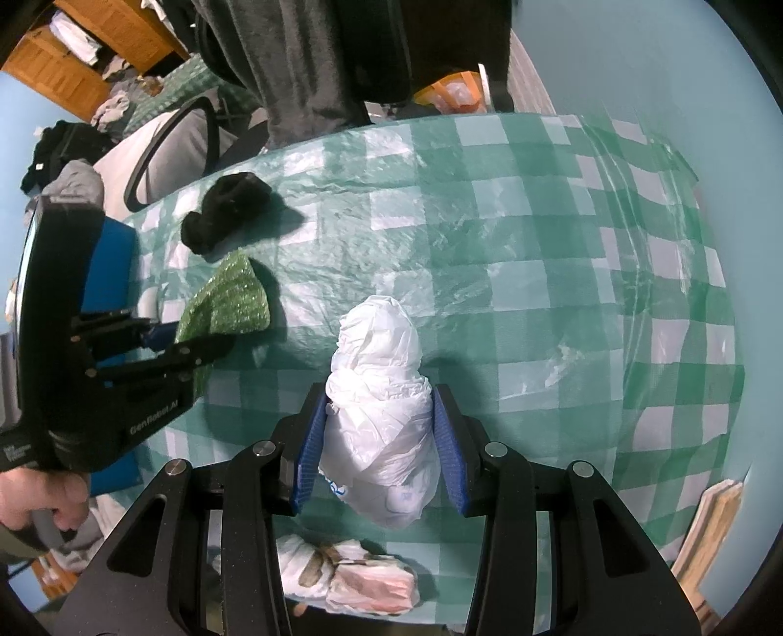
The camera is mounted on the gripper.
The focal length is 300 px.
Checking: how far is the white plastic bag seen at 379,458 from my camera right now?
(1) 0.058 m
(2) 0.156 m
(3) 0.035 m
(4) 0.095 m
4
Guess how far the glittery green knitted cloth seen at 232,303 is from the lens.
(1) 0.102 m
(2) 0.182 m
2
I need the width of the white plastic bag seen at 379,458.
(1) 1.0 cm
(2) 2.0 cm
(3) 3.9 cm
3
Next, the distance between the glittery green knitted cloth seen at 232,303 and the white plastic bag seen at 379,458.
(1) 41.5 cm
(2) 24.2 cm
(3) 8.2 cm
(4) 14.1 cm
4
